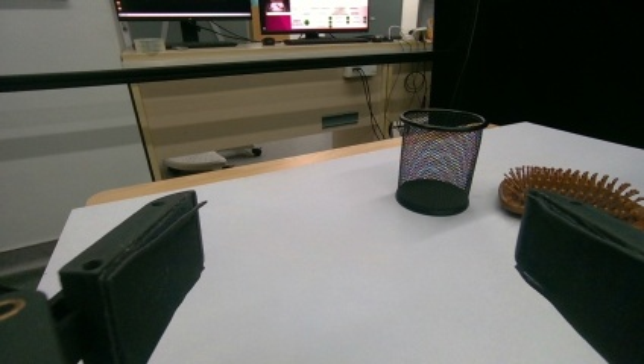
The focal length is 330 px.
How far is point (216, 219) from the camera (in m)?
0.360
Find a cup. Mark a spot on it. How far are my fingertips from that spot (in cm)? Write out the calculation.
Where the fingertips would meet: pixel (350, 203), depth: about 11.4 cm
Cup: pixel (439, 161), depth: about 33.4 cm
Forward = object depth - fingertip depth = 33.4 - 11.4 = 22.0 cm
Right of the fingertips: about 10.9 cm
Down from the fingertips: about -2.8 cm
Straight-line distance = sqrt(forward^2 + right^2 + down^2) = sqrt(22.0^2 + 10.9^2 + (-2.8)^2) = 24.7 cm
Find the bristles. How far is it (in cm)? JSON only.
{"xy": [576, 187], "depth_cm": 35.8}
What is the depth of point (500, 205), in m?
0.375
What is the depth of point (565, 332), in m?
0.216
